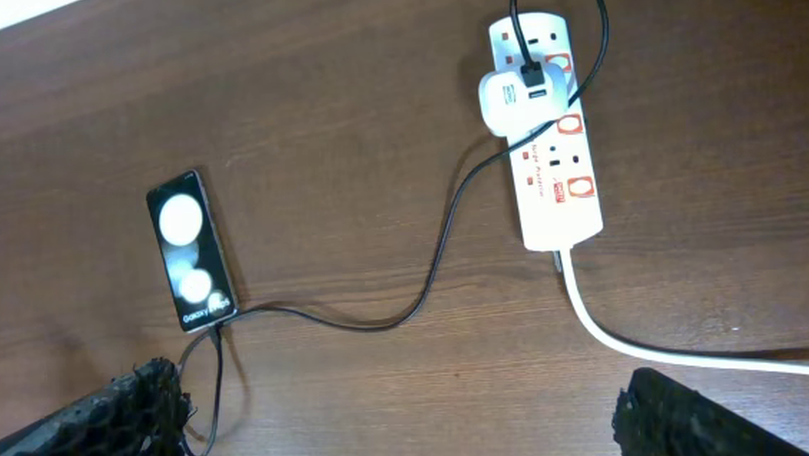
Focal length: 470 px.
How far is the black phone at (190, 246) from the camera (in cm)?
51.4
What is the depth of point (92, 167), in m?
0.55
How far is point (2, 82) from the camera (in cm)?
60.4
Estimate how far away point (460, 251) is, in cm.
43.3
